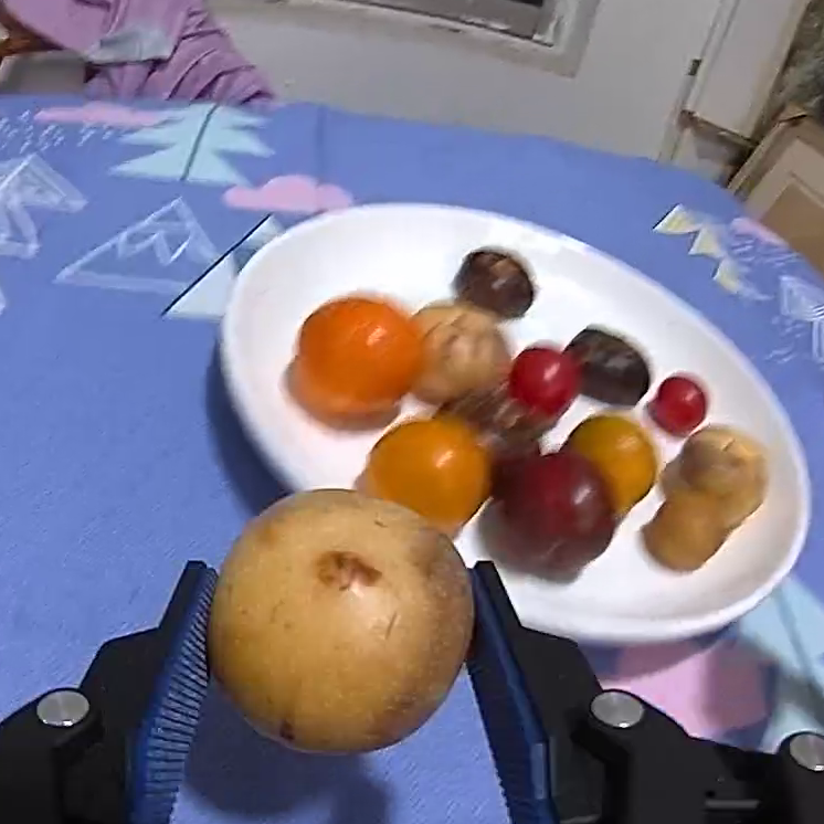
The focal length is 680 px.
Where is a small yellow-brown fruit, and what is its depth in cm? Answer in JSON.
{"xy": [338, 634], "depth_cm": 9.3}
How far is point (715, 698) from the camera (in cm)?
19.9
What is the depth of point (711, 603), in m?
0.193
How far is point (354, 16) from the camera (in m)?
1.169
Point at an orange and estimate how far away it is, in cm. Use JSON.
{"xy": [431, 465], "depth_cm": 20.3}
